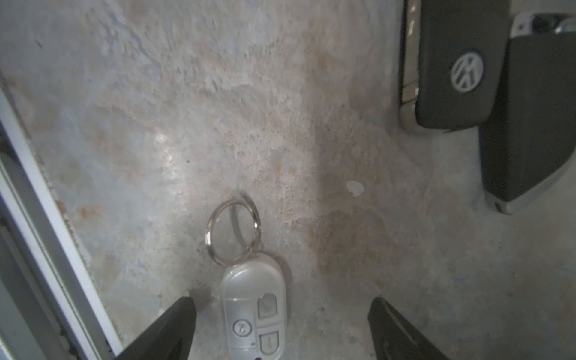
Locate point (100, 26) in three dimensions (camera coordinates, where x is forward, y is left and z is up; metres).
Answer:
(0.081, 0.072, 0.060)

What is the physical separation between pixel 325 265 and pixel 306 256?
1.2cm

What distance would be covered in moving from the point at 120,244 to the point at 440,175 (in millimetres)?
164

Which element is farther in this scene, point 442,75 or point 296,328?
point 296,328

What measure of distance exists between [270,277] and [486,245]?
0.127 m

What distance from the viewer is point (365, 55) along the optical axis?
0.092 m

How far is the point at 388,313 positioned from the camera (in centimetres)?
7.9

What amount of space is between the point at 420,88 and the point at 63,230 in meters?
0.167

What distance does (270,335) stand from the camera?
0.098m

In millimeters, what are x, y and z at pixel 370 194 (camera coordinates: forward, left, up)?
(104, -47, -3)

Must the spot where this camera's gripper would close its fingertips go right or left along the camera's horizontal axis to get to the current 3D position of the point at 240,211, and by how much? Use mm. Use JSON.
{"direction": "left", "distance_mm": 20}

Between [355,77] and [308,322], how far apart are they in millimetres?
121

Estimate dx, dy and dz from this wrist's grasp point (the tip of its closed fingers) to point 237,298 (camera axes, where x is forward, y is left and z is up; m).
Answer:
(-0.002, 0.021, 0.003)

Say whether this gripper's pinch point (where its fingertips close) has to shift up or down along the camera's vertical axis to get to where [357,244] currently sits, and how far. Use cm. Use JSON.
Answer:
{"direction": "up", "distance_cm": 2.3}

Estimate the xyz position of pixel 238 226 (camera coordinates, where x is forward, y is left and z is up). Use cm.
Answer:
(10.0, 2.1, -1.8)

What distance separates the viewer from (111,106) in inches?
3.37

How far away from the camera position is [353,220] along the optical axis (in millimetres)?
106

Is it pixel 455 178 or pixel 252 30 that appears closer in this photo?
pixel 252 30

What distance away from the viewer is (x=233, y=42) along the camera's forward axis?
86mm

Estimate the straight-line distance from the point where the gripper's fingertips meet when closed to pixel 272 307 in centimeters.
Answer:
0.5

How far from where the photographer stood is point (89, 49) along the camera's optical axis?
0.081 m

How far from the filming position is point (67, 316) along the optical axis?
0.325ft

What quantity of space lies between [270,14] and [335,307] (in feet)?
0.454

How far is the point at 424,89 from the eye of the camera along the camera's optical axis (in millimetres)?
84

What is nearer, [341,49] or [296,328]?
[341,49]
